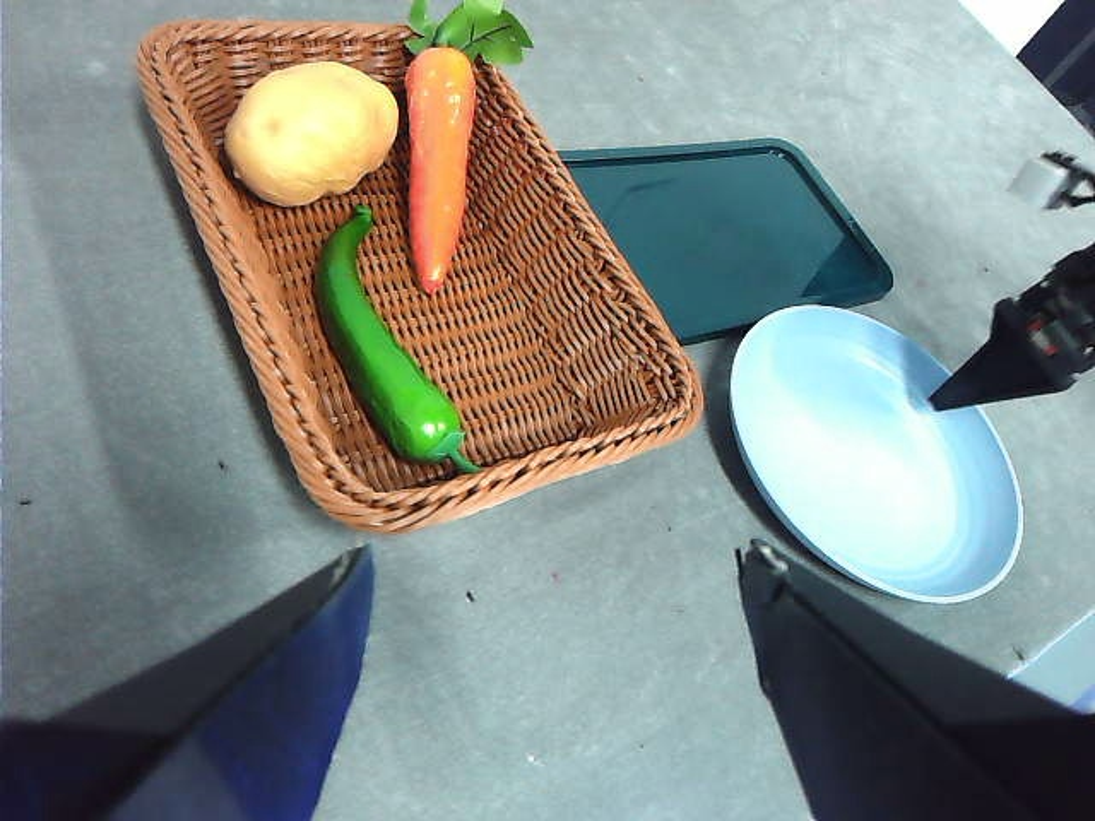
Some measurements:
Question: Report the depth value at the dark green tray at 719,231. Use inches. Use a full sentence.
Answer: The distance from the camera to the dark green tray at 719,231 is 21.7 inches.

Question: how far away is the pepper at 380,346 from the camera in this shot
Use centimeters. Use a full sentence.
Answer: The distance between the lens and the pepper at 380,346 is 35.6 centimeters.

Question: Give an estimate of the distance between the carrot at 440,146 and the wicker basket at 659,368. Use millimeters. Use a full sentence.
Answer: As the crow flies, the carrot at 440,146 to the wicker basket at 659,368 is 170 millimeters.

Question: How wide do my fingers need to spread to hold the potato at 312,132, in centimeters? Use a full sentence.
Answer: The width of the potato at 312,132 is 9.1 centimeters.

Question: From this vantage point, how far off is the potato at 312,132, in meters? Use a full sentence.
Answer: Measured from the camera, the potato at 312,132 is 0.387 meters away.

